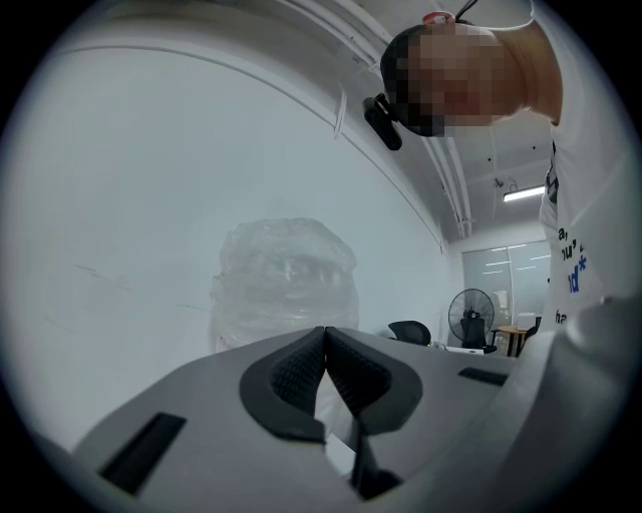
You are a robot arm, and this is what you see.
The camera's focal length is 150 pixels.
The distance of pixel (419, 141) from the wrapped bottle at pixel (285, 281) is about 2293 mm.
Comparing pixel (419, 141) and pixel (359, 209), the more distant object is pixel (419, 141).
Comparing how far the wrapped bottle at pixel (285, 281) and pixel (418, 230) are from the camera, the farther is pixel (418, 230).
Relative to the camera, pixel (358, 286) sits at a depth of 622 mm.
